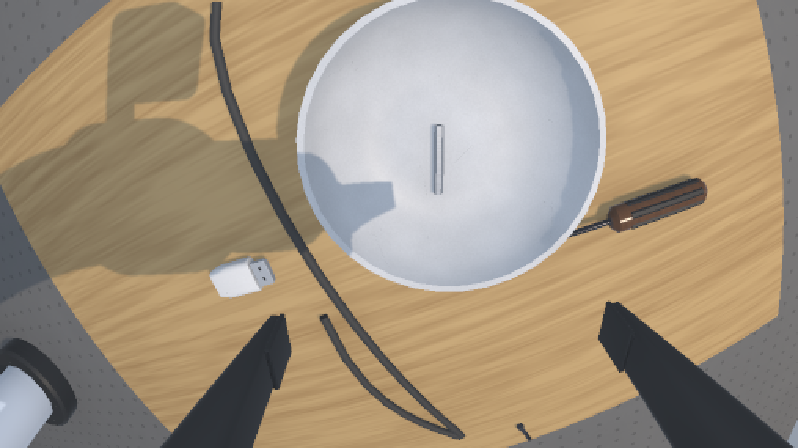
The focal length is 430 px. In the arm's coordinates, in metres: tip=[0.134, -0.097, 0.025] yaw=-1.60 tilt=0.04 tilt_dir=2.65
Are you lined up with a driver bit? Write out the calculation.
Driver bit: at (439, 157)
Spot straight below the gripper: (429, 180)
Gap right in the image ≈ 0.005 m
Gap up in the image ≈ 0.011 m
Image right, in the arm's axes = (cos(yaw), sin(yaw)) = (cos(-1.60), sin(-1.60)) = (-0.029, -1.000)
Image up, in the arm's axes = (-sin(yaw), cos(yaw)) = (1.000, -0.029)
Move = gap right * image right + gap up * image up = 0.005 * (-0.029, -1.000) + 0.011 * (1.000, -0.029) = (0.011, -0.005) m
Target = tip + move = (0.134, -0.097) + (0.011, -0.005) = (0.145, -0.102) m
Distance to move = sqrt(0.011^2 + (-0.005)^2) = 0.012 m
Lined up (within 0.02 m)? 0.012 < 0.02, so yes
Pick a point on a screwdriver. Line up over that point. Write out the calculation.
Screwdriver: at (651, 206)
Spot straight below the gripper: (429, 180)
Gap right in the image ≈ 0.112 m
Gap up in the image ≈ -0.013 m
Image right, in the arm's axes = (cos(yaw), sin(yaw)) = (cos(-1.60), sin(-1.60)) = (-0.029, -1.000)
Image up, in the arm's axes = (-sin(yaw), cos(yaw)) = (1.000, -0.029)
Move = gap right * image right + gap up * image up = 0.112 * (-0.029, -1.000) + (-0.013) * (1.000, -0.029) = (-0.016, -0.112) m
Target = tip + move = (0.134, -0.097) + (-0.016, -0.112) = (0.118, -0.209) m
Distance to move = sqrt((-0.016)^2 + (-0.112)^2) = 0.113 m
Lined up before the move (within 0.02 m)? 0.113 >= 0.02, so no
